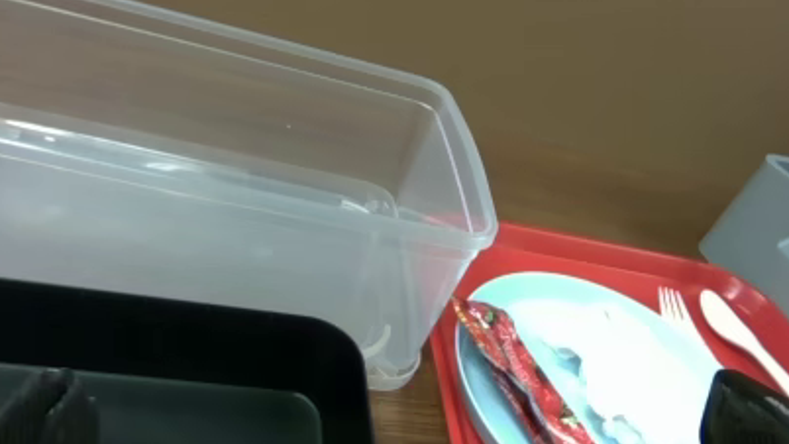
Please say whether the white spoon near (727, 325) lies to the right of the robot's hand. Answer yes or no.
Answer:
Yes.
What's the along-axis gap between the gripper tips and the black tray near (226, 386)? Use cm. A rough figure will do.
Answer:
Along where the gripper points, the separation between its tips and the black tray near (226, 386) is 15 cm.
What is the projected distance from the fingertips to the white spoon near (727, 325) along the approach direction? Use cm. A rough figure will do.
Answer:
Projected onto the approach axis, the distance from the fingertips to the white spoon near (727, 325) comes to 30 cm.
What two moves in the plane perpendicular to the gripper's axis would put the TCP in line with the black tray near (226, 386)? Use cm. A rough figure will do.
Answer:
The sideways and vertical offset from the gripper's axis to the black tray near (226, 386) is 8 cm to the left and 14 cm down.
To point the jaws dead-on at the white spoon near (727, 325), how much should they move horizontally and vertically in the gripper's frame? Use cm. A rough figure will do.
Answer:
In the gripper's own frame, pointing the fingers straight at the white spoon near (727, 325) calls for a shift of 24 cm to the right and 22 cm down.
